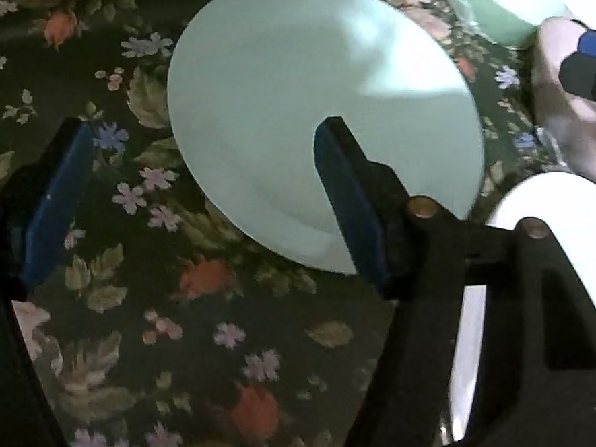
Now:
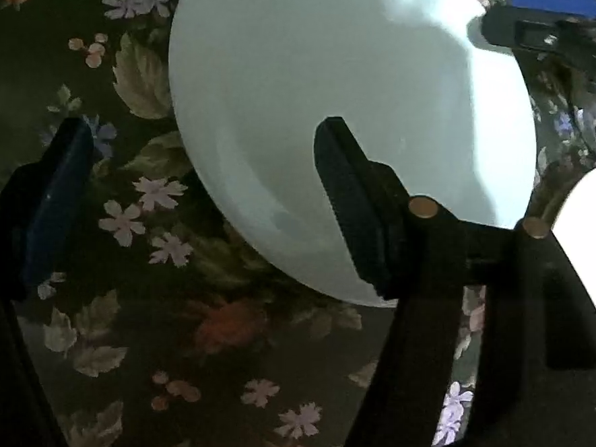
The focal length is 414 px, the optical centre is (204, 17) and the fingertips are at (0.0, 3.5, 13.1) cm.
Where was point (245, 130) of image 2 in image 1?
[225, 138]
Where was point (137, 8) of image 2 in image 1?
[146, 50]
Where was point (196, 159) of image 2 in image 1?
[187, 157]
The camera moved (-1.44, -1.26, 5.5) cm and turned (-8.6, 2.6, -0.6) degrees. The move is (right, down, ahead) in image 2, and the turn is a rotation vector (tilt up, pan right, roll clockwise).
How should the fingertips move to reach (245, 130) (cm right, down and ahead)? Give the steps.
Same point in image 1: (225, 138)
Lens distortion: small
Corrected for the turn = (225, 138) rotated by (8.6, -2.6, 0.6) degrees = (205, 73)
Parallax in y = 73 − 130 = -57 px
Pixels from centre = 73 − 17 = 56 px
Depth = (focal length × move down − pixels from centre × move ahead) / parallax = (414 × (-1.26) − 56 × 5.5) / (-57) = (-521.64 − 308) / (-57) = -829.64 / (-57) = 14.6 cm
Right of the camera = (x − centre x) × depth / focal length = (245 − 204) × 14.6 / 414 = 1.4 cm
Down from the camera = (y − centre y) × depth / focal length = (130 − 17) × 14.6 / 414 = 4.0 cm
Offset = (right, down, depth) − fingertips = (1.4, 4.0, 14.6) − (0.0, 3.5, 13.1) = (1.4, 0.5, 1.5) cm
Between the fingers? maybe
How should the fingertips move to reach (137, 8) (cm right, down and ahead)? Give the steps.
Same point in image 1: (146, 50)
Lens distortion: small
Corrected for the turn = (146, 50) rotated by (8.6, -2.6, 0.6) degrees = (127, -13)
Parallax in y = -13 − 8 = -21 px
Pixels from centre = -13 − 17 = -30 px
Depth = (focal length × move down − pixels from centre × move ahead) / parallax = (414 × (-1.26) − (-30) × 5.5) / (-21) = (-521.64 − (-165)) / (-21) = -356.64 / (-21) = 17.0 cm
Right of the camera = (x − centre x) × depth / focal length = (137 − 204) × 17.0 / 414 = -2.8 cm
Down from the camera = (y − centre y) × depth / focal length = (8 − 17) × 17.0 / 414 = -0.4 cm
Offset = (right, down, depth) − fingertips = (-2.8, -0.4, 17.0) − (0.0, 3.5, 13.1) = (-2.8, -3.9, 3.9) cm
Between the fingers? no
